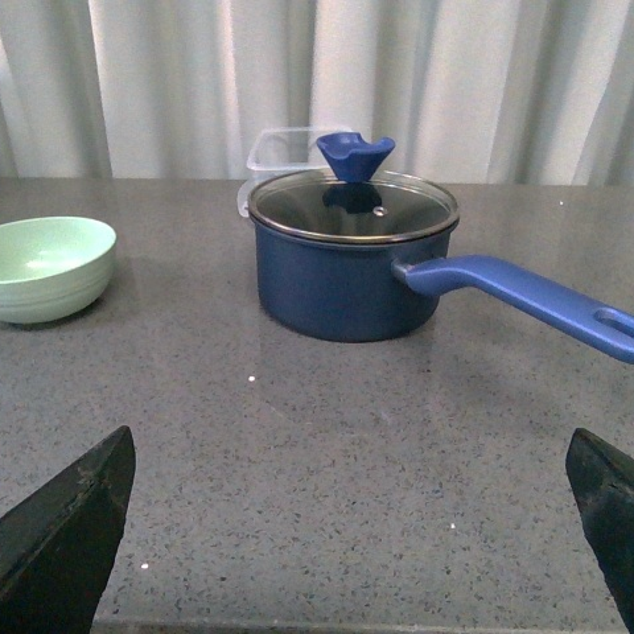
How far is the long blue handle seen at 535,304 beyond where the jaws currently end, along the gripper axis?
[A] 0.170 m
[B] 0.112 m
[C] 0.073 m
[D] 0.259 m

A

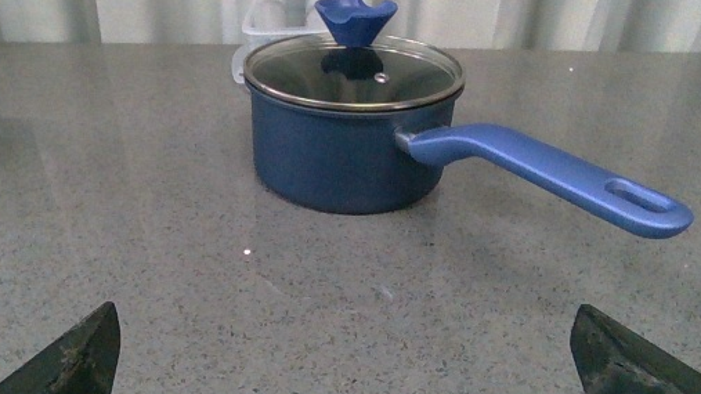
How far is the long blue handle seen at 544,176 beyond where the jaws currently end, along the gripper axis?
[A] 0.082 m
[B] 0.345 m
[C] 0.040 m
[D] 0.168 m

D

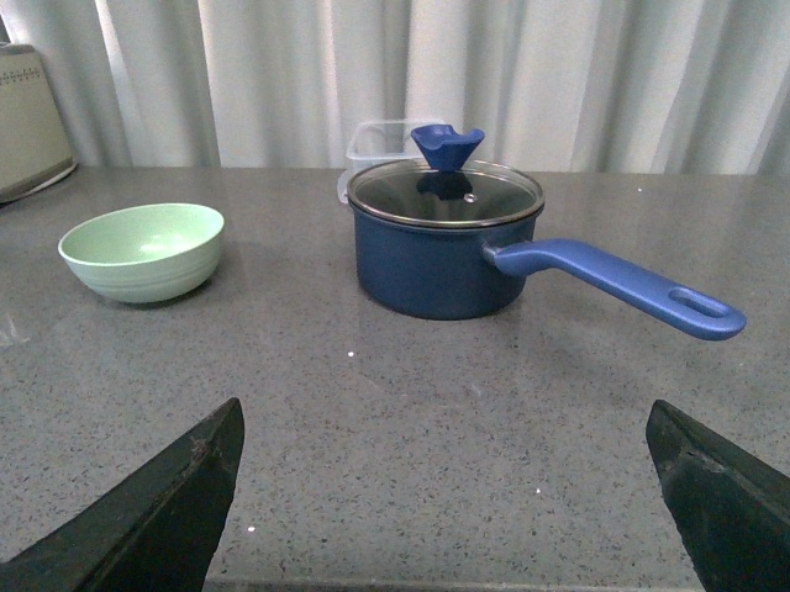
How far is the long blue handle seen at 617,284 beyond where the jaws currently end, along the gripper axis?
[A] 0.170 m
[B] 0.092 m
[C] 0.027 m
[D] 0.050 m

A

